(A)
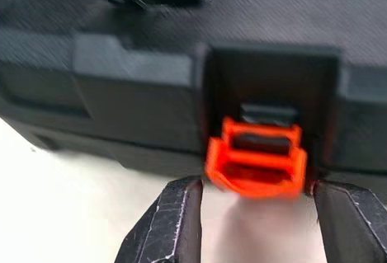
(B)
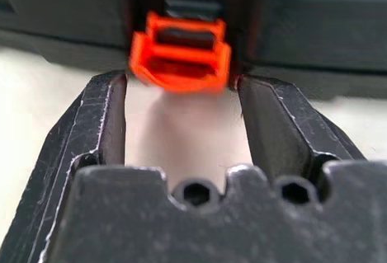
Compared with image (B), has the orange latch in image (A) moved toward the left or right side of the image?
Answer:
Right
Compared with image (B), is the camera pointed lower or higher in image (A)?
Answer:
Higher
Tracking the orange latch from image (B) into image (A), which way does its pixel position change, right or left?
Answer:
Right
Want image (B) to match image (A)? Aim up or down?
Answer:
Up
